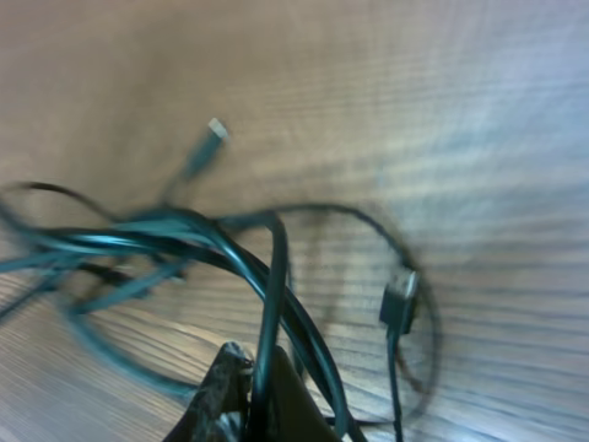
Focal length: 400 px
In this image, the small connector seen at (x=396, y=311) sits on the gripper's right.
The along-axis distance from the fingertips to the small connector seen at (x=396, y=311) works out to 8.0 centimeters.
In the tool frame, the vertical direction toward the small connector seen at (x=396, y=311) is down.
